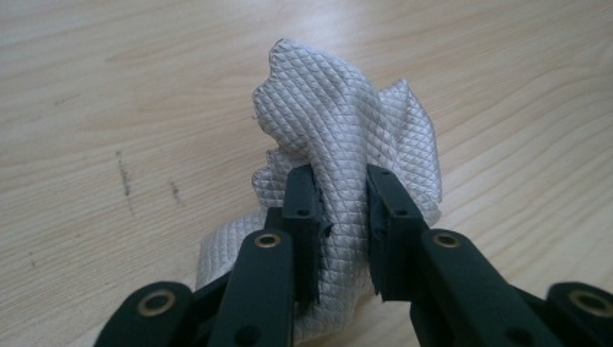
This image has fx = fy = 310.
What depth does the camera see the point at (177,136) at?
0.173 m

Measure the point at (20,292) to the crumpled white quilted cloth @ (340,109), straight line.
0.148 m

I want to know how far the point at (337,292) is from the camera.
0.087 m

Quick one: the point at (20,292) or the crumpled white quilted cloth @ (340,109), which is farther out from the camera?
the point at (20,292)

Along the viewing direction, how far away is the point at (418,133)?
0.127 m

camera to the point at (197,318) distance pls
0.063 m

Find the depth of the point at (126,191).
0.154 m

